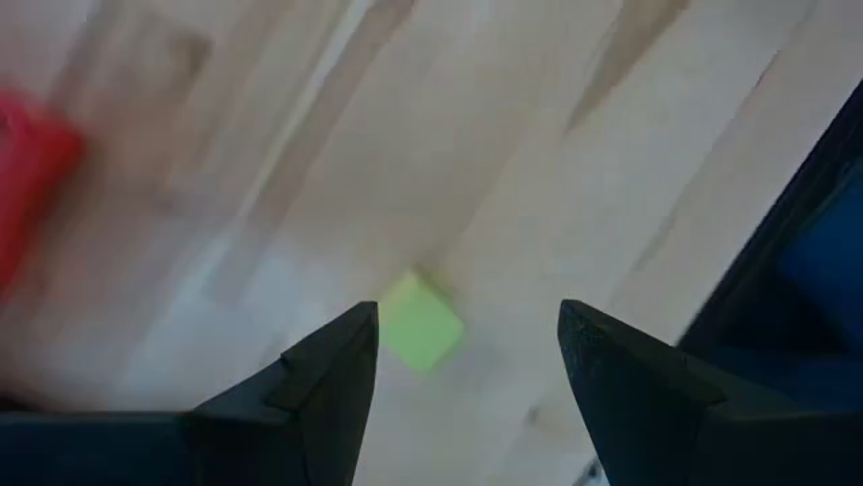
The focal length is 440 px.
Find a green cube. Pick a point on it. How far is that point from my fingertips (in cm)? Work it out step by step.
Where the fingertips would meet: at (475, 323), depth ≈ 11.0 cm
Green cube: at (421, 324), depth ≈ 21.8 cm
Forward = object depth - fingertip depth = 21.8 - 11.0 = 10.8 cm
Right of the fingertips ≈ -1.7 cm
Down from the fingertips ≈ 2.0 cm
Straight-line distance = sqrt(forward^2 + right^2 + down^2) = sqrt(10.8^2 + (-1.7)^2 + 2.0^2) = 11.1 cm
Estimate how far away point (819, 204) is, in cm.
23.8
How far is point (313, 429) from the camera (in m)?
0.06
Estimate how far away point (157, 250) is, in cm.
19.3
